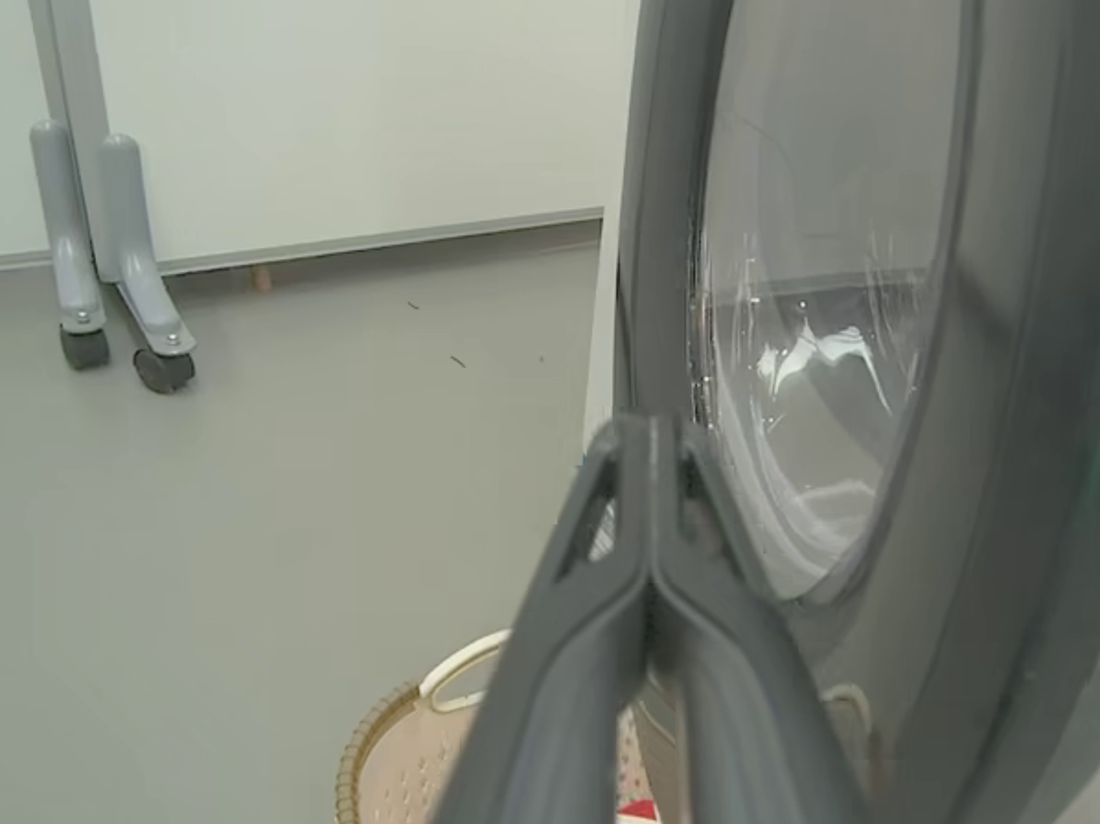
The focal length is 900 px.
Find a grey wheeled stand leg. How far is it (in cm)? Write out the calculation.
Position in the image: (48, 138)
Edges: (52, 121), (88, 368)
Apparent span = √((88 - 52)² + (368 - 121)²) = 250 px
Actual span ≈ 31.1 cm
Distance = focal length × actual span / apparent span = 900 × 31.1 / 250 = 112.0 cm
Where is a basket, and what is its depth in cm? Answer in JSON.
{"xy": [416, 727], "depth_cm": 51.1}
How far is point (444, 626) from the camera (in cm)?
77.5
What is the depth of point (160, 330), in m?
1.078
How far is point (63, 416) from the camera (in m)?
1.029
